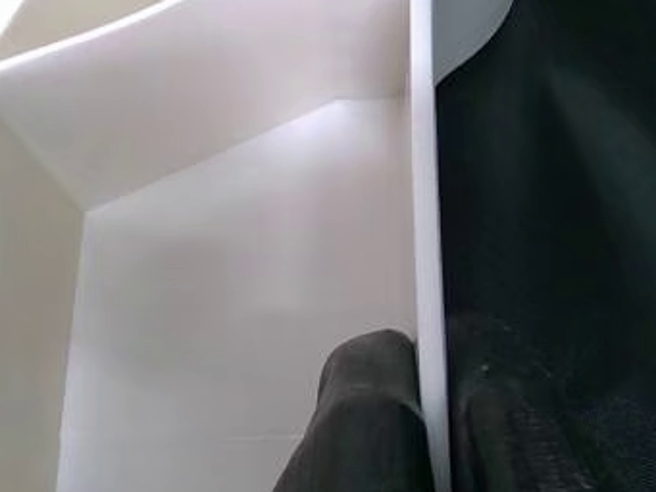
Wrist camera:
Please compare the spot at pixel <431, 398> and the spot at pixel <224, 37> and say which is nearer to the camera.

The spot at pixel <431, 398>

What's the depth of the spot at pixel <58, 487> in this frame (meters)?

0.133 m

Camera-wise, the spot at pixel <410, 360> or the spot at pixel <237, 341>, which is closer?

The spot at pixel <410, 360>

